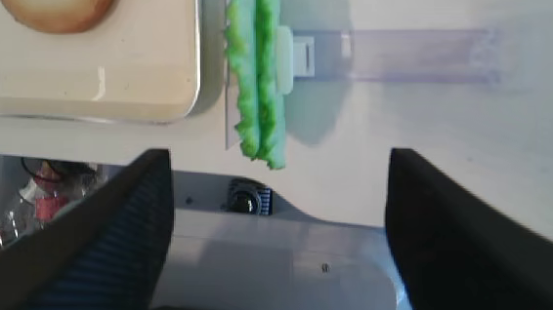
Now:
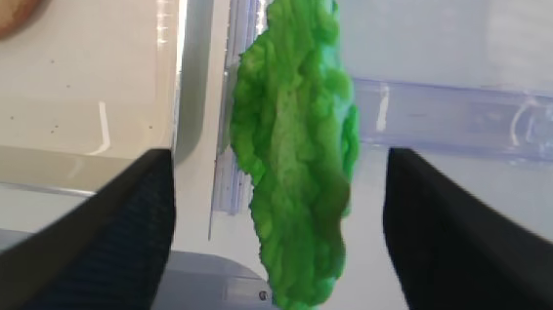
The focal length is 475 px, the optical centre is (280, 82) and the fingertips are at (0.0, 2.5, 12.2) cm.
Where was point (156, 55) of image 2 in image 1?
[185, 29]
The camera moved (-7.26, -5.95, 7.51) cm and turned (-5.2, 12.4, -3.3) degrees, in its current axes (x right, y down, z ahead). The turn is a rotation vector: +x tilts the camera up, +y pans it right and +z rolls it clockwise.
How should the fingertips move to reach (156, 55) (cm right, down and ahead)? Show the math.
Same point in image 1: (185, 29)
Lens distortion: small
With the camera's turn undone = (185, 29) rotated by (5.2, -12.4, 3.3) degrees = (74, -30)
Disparity in y = -30 − 55 = -85 px
Pixels from centre = -30 − 82 = -112 px
Depth = (focal length × move down − pixels from centre × move ahead) / disparity = (475 × (-5.95) − (-112) × 7.51) / (-85) = (-2826.25 − (-841.12)) / (-85) = -1985.13 / (-85) = 23.4 cm
Right of the camera = (x − centre x) × depth / focal length = (156 − 280) × 23.4 / 475 = -6.1 cm
Down from the camera = (y − centre y) × depth / focal length = (55 − 82) × 23.4 / 475 = -1.3 cm
Offset = (right, down, depth) − fingertips = (-6.1, -1.3, 23.4) − (0.0, 2.5, 12.2) = (-6.1, -3.8, 11.2) cm
Would closing now pinch that exact spot? no
